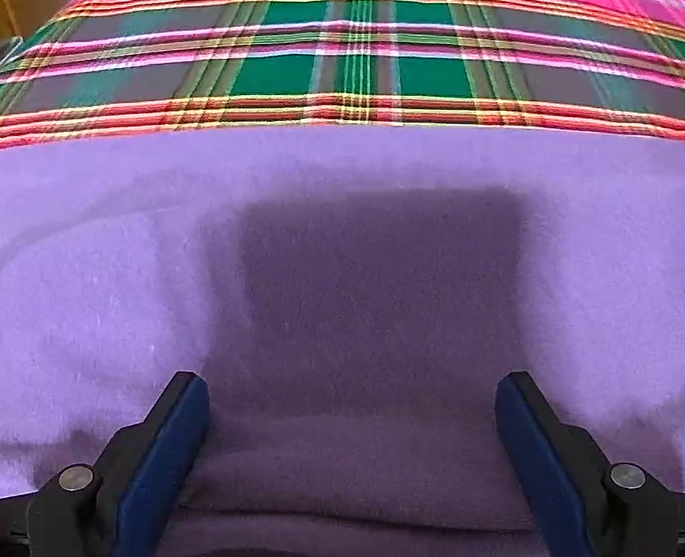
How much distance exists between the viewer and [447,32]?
0.799ft

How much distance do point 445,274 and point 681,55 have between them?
0.894 ft

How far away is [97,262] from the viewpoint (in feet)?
0.465

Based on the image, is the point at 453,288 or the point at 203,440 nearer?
the point at 203,440

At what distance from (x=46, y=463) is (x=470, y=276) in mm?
135

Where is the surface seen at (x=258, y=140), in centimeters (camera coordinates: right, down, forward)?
(-3.2, -5.2, 17.6)

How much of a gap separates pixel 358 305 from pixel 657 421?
0.313 ft

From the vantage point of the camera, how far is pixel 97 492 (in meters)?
0.069

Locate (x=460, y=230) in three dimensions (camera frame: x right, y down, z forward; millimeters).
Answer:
(37, -15, 150)

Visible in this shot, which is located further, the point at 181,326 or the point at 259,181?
the point at 259,181

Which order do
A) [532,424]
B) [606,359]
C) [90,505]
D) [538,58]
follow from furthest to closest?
1. [538,58]
2. [606,359]
3. [532,424]
4. [90,505]

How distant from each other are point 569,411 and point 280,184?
0.116 meters

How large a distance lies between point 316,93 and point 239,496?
0.567 ft

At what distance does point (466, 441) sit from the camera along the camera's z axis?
0.363 ft

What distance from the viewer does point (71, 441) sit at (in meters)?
0.114

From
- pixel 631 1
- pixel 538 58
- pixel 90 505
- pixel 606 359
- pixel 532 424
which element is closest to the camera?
pixel 90 505

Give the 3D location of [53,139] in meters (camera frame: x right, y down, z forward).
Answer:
(-0.143, -0.066, 0.200)

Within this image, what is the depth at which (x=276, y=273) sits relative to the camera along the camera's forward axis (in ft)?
0.463

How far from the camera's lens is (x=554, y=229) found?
0.149 metres

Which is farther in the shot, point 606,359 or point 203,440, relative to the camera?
point 606,359

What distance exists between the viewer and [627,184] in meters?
0.159

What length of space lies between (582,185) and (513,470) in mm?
108

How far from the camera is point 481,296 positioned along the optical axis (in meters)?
0.138
